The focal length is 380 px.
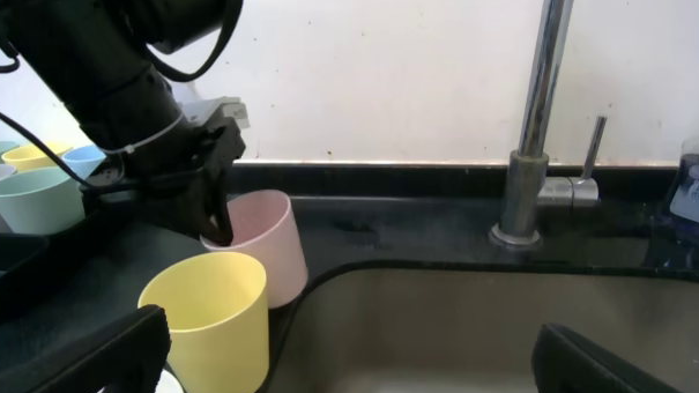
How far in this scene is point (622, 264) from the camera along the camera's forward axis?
387mm

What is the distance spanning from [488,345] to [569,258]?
0.420 ft

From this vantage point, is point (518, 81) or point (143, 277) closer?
point (143, 277)

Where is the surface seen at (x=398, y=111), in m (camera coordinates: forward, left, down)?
(0.504, -0.065, -0.113)

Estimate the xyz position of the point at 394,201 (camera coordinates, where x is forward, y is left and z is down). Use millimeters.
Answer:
(514, -62, 7)

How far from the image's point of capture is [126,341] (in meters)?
0.078

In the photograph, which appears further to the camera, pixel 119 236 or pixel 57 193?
pixel 119 236

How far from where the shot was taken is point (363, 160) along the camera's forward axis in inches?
21.06

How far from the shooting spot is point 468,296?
0.378m

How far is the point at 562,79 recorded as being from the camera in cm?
47.1

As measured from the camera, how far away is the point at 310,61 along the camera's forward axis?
1.602 ft

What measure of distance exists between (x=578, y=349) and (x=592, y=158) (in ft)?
1.335

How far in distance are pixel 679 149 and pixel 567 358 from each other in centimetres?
57.7

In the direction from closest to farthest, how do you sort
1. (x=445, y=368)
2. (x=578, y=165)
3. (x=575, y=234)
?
(x=445, y=368), (x=575, y=234), (x=578, y=165)

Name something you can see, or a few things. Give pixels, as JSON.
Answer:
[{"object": "pink cup", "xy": [266, 237]}]

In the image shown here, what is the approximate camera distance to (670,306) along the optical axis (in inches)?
14.33

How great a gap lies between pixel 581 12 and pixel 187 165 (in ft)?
1.534

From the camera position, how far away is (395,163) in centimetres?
52.7
